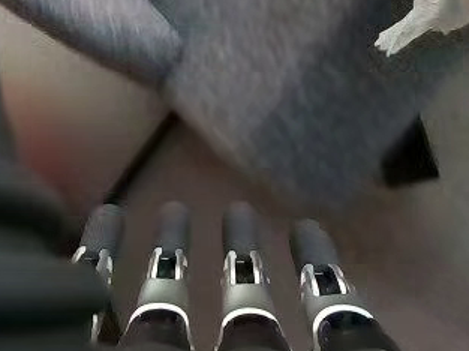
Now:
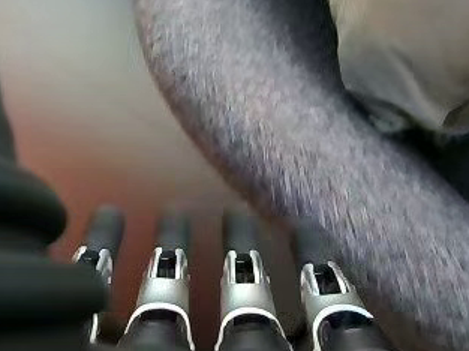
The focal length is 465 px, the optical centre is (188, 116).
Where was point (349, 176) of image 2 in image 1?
out of view
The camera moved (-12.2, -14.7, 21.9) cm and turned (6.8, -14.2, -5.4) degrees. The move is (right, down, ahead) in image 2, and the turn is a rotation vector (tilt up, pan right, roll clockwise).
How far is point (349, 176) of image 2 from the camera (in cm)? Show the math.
Match in image 1: out of view, so can't triangulate
Estimated depth ≈ 33.5 cm
